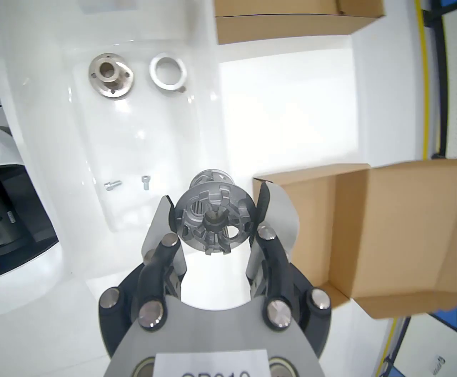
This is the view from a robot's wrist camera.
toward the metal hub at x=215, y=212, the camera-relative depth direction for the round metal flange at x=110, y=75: closer
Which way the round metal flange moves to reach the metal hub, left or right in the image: right.
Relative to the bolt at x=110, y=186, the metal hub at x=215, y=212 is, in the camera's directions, 165 millimetres to the right, 20 millimetres down and 148 millimetres back.
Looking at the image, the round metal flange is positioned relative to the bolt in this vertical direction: up.
